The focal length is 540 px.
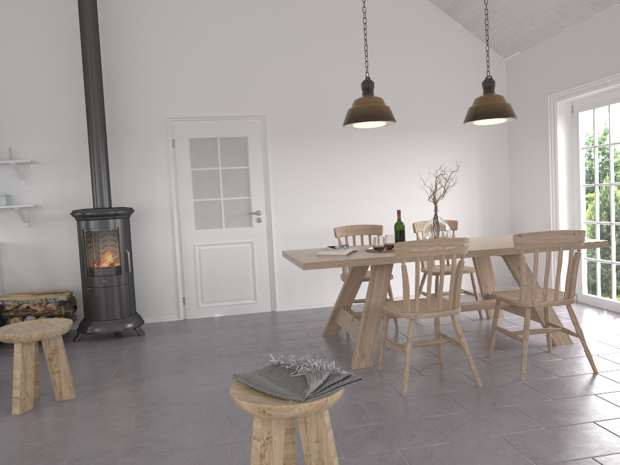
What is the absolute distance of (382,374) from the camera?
351 centimetres

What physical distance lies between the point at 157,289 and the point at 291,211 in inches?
62.8

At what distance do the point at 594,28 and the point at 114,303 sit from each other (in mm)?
4886

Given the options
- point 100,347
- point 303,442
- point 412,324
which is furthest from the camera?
point 100,347

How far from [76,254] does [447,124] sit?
13.6ft

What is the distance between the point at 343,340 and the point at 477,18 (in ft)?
12.1

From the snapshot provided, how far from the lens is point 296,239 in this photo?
572cm

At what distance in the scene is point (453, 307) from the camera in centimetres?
327

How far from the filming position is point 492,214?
20.1 ft

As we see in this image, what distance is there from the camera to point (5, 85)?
201 inches

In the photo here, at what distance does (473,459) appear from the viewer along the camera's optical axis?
2.33 metres

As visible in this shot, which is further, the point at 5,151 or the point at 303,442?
the point at 5,151

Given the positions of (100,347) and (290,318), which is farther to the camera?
(290,318)

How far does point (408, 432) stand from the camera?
8.64 ft

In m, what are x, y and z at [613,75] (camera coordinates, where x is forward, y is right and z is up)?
(4.50, 2.54, 1.32)

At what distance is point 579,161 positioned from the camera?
5254mm

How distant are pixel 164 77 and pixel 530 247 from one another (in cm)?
387

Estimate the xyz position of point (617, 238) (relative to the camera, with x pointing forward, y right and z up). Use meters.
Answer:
(4.86, 2.78, -0.05)

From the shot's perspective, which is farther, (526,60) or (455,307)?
(526,60)

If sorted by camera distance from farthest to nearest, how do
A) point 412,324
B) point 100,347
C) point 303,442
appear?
point 100,347 → point 412,324 → point 303,442

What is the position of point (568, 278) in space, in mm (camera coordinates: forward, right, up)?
(3345, 1609, -289)

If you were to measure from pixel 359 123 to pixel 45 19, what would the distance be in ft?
11.0

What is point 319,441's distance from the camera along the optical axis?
6.43ft
